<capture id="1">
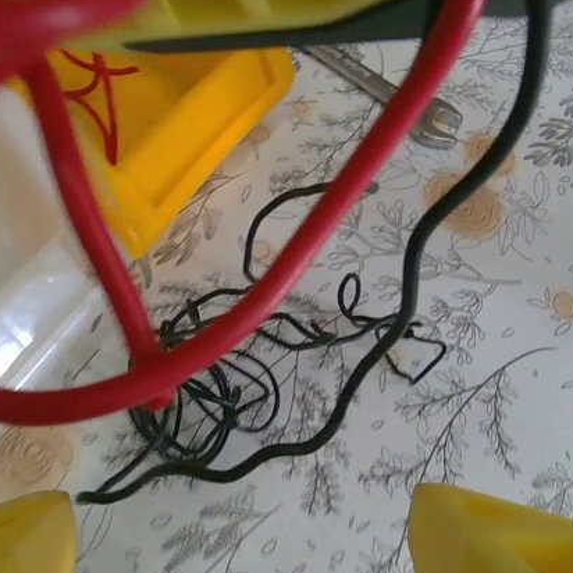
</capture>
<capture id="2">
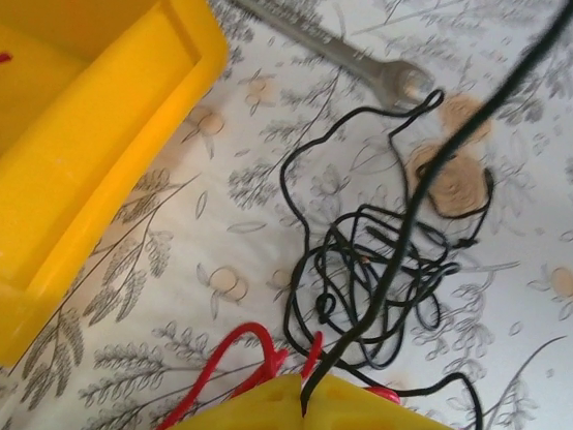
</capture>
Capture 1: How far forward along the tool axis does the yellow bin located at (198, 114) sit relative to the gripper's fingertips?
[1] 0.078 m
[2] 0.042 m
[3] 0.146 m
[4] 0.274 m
[3]
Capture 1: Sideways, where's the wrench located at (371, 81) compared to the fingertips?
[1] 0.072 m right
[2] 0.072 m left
[1]
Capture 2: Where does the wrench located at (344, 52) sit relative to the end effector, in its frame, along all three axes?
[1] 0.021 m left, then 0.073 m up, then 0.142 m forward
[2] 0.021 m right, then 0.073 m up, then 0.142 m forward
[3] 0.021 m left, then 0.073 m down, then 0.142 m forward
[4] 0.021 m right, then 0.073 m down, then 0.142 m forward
[2]
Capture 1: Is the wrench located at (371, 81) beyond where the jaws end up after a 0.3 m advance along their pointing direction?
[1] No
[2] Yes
[1]
